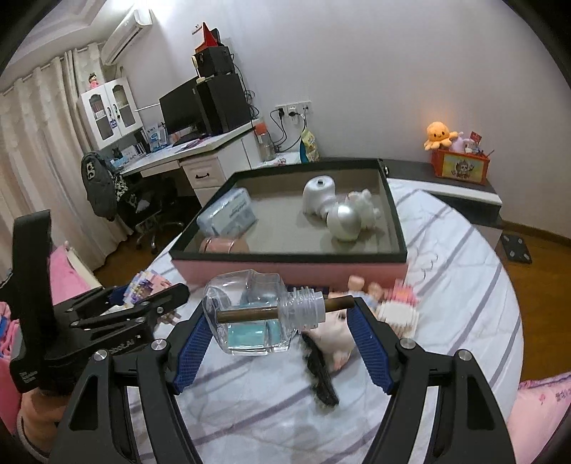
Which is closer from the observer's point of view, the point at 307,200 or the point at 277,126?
the point at 307,200

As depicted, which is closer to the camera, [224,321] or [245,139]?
[224,321]

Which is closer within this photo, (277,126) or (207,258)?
(207,258)

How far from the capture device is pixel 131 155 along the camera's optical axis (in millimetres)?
1851

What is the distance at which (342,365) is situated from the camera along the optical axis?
0.502 ft

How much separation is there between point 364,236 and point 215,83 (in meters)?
1.241

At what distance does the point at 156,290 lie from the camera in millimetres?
167

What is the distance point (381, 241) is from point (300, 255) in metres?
0.126

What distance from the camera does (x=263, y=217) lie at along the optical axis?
1.208 ft

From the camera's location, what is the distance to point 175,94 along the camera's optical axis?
1.240 m

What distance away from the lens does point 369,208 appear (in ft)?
0.842

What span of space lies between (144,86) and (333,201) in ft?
7.746

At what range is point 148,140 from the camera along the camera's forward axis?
186.7 centimetres

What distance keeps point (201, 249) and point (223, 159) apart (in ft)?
3.214

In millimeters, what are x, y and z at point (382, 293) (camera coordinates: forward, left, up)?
(188, -95, -46)

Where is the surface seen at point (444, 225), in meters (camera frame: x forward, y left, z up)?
(0.254, -0.235, 0.028)

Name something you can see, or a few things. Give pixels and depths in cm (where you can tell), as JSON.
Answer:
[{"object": "glass bottle", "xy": [250, 318]}, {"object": "wooden stopper", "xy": [339, 305], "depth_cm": 10.1}, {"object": "striped table", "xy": [464, 271], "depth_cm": 19.2}]

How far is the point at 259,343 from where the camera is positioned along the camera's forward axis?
10.9cm
